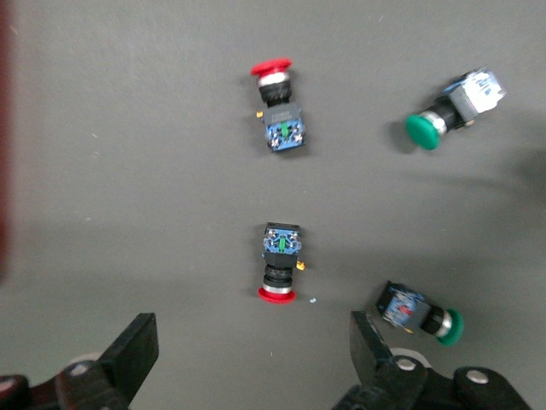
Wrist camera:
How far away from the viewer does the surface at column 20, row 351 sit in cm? Around 37.3 cm
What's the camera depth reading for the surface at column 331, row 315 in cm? Around 36.1 cm
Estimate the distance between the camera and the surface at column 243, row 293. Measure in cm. Around 35.7 cm
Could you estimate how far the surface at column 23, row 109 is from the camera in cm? Around 32.3 cm
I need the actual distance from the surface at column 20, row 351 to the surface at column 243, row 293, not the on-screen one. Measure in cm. Around 26.4 cm
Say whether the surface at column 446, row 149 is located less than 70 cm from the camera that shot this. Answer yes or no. Yes
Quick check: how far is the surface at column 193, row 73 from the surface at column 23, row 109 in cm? Around 17.3 cm
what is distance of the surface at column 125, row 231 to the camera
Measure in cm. Around 34.6 cm
